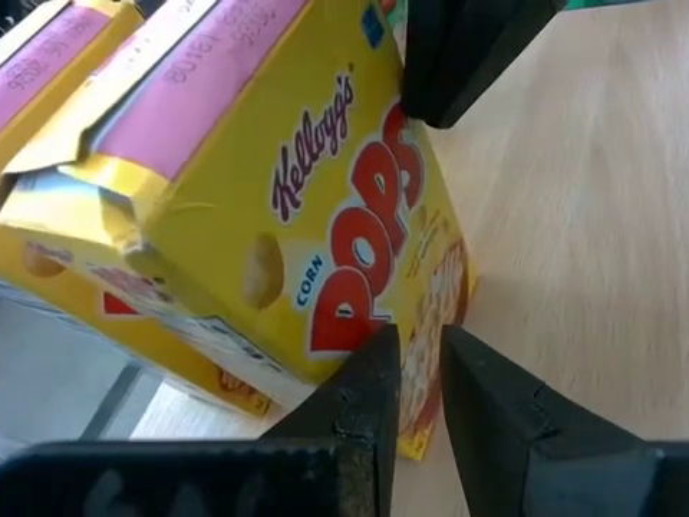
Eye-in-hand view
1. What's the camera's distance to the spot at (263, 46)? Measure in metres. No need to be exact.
0.07 m, roughly.
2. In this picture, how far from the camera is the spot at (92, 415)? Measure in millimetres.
I'd estimate 1413 mm.
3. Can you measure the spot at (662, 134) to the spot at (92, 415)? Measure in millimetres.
Roughly 1596 mm in a straight line.
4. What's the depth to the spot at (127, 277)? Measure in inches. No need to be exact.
It's 3 in away.
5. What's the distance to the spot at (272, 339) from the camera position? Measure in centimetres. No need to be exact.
The depth is 8 cm.
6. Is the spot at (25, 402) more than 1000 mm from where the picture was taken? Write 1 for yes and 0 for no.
1
